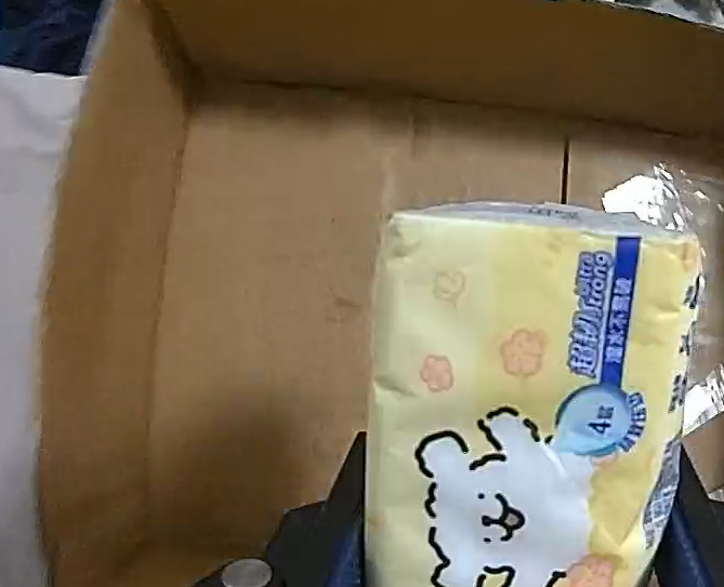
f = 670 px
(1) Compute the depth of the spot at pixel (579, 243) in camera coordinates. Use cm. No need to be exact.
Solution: About 7 cm.
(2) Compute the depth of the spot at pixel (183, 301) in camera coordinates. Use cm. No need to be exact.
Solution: About 32 cm.
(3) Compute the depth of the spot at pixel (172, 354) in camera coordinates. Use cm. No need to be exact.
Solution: About 32 cm.
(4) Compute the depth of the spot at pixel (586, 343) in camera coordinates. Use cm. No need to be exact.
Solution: About 8 cm.
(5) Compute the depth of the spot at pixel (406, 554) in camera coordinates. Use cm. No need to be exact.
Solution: About 9 cm.
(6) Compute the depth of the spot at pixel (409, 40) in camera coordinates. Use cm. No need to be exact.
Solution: About 27 cm.
